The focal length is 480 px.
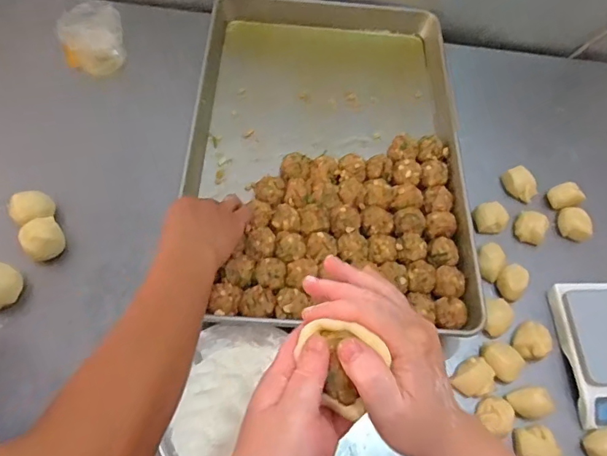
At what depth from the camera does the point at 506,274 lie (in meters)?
0.686

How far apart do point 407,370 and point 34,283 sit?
581mm

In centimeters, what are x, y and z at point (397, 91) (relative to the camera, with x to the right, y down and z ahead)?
(16.7, -24.1, 85.7)

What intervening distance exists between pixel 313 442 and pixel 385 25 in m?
0.859

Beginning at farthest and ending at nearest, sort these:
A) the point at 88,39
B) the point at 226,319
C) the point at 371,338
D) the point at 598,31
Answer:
the point at 598,31 > the point at 88,39 > the point at 226,319 > the point at 371,338

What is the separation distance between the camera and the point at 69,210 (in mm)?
749

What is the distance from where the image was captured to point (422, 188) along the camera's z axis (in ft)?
2.418

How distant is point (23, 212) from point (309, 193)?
39.4 cm

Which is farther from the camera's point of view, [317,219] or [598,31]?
[598,31]

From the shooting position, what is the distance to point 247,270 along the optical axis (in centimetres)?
61.6

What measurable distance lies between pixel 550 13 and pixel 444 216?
58.5 cm

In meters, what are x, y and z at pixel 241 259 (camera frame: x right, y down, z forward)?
(-0.079, 0.040, 0.618)

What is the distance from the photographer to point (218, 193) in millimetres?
717

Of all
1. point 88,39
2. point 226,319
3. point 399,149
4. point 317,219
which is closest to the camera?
point 226,319

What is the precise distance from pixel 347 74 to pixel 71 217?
1.720ft

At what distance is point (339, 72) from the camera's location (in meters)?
0.871

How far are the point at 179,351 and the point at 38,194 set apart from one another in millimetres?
450

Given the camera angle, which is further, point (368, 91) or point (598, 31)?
point (598, 31)

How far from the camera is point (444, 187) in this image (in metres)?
0.712

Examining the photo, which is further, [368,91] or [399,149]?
[368,91]

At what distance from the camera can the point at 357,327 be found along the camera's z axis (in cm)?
32.4

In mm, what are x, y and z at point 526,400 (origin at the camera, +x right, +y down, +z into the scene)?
(284, 219, 614)

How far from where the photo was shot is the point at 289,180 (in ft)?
2.302
